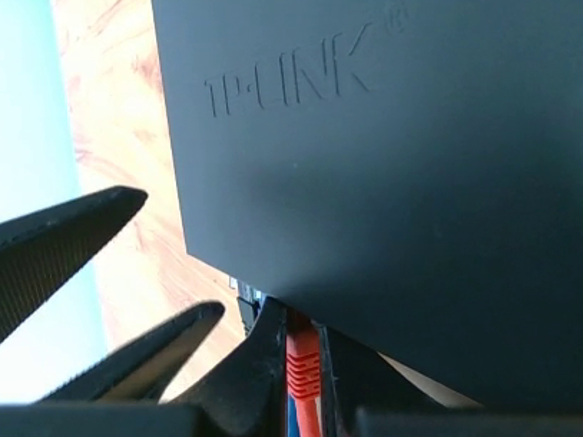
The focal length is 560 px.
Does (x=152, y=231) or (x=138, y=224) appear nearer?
(x=152, y=231)

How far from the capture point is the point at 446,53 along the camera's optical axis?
0.231 ft

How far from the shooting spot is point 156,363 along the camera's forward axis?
5.05 inches

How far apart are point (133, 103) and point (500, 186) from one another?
0.302 meters

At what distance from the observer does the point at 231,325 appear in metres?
0.245

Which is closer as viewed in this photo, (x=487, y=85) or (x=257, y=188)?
(x=487, y=85)

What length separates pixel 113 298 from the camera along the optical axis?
1.833 feet

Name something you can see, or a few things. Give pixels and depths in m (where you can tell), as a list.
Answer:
- red plug (304,361)
- switch (434,103): 0.074 m

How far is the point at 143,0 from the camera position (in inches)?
11.08

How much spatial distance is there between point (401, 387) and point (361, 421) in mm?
50

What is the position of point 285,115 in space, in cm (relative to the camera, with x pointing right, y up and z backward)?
(-0.1, 2.1, -11.2)

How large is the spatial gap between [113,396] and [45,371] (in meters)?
0.660

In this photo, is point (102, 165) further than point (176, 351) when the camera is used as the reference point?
Yes

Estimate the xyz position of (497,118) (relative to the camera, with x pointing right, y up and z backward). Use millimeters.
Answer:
(24, 12, -65)

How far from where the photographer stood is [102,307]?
0.661 meters

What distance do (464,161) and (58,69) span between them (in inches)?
26.49

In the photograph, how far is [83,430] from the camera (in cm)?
3.3

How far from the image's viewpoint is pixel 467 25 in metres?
0.067
